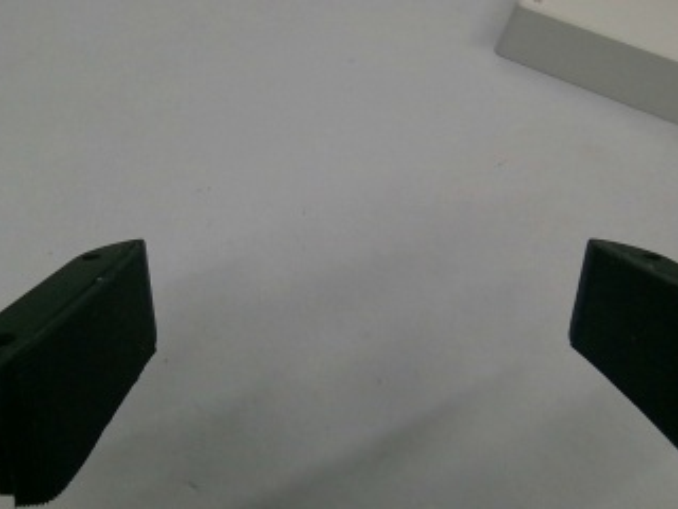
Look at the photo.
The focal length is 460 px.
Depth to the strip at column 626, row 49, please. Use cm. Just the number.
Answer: 18.7
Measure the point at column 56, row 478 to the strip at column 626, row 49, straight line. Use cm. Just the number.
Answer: 23.0
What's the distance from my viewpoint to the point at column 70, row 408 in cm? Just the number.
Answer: 6.6
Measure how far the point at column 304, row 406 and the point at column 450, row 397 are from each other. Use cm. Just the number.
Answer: 4.0
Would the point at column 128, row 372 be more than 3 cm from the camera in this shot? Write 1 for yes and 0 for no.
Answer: 1
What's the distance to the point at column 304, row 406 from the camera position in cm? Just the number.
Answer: 12.0
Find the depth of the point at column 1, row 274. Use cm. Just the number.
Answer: 13.1
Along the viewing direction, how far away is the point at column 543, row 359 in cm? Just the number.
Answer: 13.4
